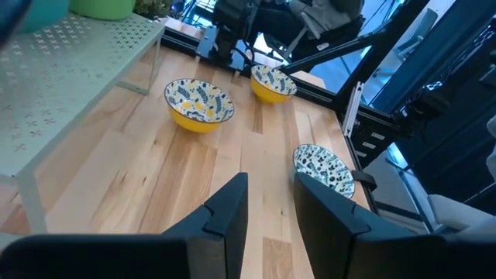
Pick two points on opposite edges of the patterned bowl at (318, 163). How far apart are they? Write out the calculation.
True span ≈ 11.5 cm
Opposite edges: (295, 152), (353, 182)
Span in pixels = √((353 - 295)² + (182 - 152)²) = 65 px
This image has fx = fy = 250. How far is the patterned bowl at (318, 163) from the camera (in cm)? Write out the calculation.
Depth = focal length · true span / span in pixels = 250 · 11.5 / 65 = 44.2 cm
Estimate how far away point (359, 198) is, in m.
0.497
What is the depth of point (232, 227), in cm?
6.7
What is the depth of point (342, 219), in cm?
6.5
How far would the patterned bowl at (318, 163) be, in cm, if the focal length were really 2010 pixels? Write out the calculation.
Depth = focal length · true span / span in pixels = 2010 · 11.5 / 65 = 355.6 cm
